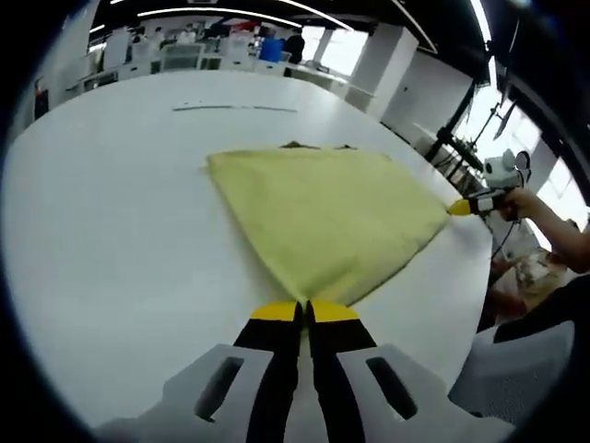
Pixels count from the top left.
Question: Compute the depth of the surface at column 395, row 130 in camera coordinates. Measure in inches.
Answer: about 169 inches

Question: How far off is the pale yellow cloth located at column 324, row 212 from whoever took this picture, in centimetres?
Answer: about 19 centimetres

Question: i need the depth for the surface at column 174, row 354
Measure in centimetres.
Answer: about 8 centimetres

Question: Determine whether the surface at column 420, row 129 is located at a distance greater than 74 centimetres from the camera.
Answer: yes

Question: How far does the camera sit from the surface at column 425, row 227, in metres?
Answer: about 0.24 metres

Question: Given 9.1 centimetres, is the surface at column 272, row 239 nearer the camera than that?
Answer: no

